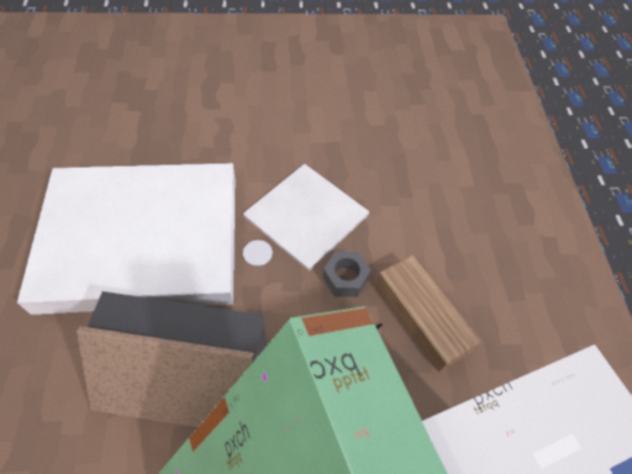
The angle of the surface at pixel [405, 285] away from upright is 90°.
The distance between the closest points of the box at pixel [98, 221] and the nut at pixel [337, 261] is 7 cm.
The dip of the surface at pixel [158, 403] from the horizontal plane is 62°.
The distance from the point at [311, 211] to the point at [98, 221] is 17 cm.
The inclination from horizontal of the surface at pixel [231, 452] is 63°.
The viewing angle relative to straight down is 32°.
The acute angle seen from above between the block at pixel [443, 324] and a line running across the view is 59°.
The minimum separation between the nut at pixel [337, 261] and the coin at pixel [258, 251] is 5 cm.
